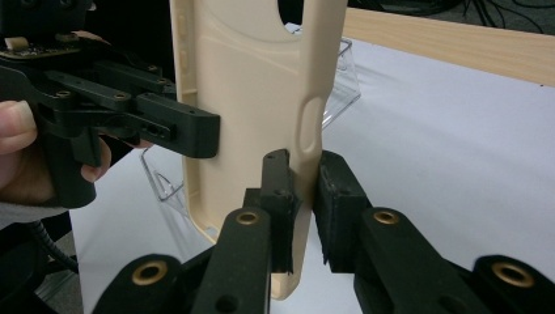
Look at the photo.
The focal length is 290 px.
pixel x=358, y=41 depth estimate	42.0cm
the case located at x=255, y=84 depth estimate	9.6cm
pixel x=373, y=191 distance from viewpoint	27.0cm
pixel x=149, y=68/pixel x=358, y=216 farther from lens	pixel x=149, y=68
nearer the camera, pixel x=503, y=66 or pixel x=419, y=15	pixel x=503, y=66
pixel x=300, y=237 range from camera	10.1cm
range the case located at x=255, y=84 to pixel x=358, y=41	37.8cm
